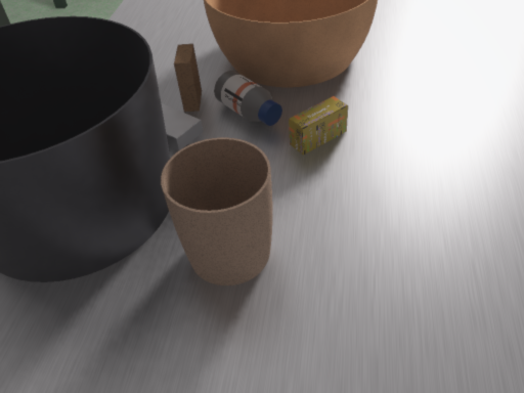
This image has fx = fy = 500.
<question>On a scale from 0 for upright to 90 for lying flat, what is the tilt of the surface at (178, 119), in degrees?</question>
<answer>90</answer>
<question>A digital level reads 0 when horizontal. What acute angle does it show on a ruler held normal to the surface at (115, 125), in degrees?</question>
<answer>3</answer>
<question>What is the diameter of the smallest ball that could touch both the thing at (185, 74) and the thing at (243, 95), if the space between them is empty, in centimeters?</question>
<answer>2.3</answer>
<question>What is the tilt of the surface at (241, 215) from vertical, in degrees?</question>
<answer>0</answer>
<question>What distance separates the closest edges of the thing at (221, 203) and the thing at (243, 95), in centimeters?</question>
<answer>14.9</answer>
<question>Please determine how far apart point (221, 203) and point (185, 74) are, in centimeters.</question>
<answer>21.7</answer>
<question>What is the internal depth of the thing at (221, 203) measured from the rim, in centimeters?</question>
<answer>10.8</answer>
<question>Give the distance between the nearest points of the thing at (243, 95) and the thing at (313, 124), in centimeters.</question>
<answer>3.7</answer>
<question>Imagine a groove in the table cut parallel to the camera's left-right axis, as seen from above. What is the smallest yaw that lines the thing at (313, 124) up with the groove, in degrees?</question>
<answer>36</answer>
